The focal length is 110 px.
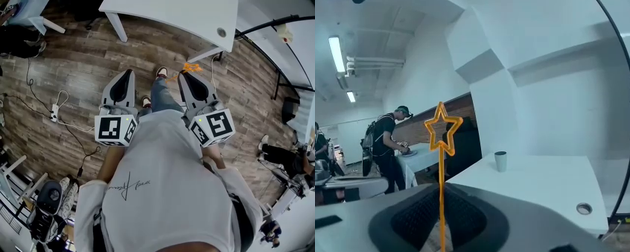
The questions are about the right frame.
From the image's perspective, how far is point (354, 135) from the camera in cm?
310.9

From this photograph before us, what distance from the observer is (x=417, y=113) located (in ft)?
6.924

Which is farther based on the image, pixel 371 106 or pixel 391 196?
pixel 371 106

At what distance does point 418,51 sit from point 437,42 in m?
0.599

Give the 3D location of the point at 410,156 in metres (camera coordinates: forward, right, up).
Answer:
(1.349, -0.836, -0.438)

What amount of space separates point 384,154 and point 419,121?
1.316 metres

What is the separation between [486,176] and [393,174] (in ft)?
4.670

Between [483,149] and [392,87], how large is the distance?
11.716 feet

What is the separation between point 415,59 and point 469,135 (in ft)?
6.074

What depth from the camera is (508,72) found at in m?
0.924

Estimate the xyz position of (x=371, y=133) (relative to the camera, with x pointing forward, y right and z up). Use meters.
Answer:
(1.092, -1.328, -0.105)

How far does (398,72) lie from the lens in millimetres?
2494

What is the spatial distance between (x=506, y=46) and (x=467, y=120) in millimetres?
859

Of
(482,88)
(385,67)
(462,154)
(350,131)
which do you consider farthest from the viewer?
(350,131)

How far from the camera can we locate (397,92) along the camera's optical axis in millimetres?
2721

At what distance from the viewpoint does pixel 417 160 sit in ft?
4.161

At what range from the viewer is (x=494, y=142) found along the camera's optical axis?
1092mm

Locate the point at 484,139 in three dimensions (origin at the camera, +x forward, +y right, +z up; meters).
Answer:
(1.161, 0.123, -0.139)

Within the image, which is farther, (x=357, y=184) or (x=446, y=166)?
(x=446, y=166)

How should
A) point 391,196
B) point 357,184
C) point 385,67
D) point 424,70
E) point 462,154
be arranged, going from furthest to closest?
point 385,67 → point 424,70 → point 462,154 → point 357,184 → point 391,196

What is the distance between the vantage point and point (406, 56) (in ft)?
6.753

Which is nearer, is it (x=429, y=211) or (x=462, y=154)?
(x=429, y=211)

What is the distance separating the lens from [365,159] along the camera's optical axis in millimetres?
1013
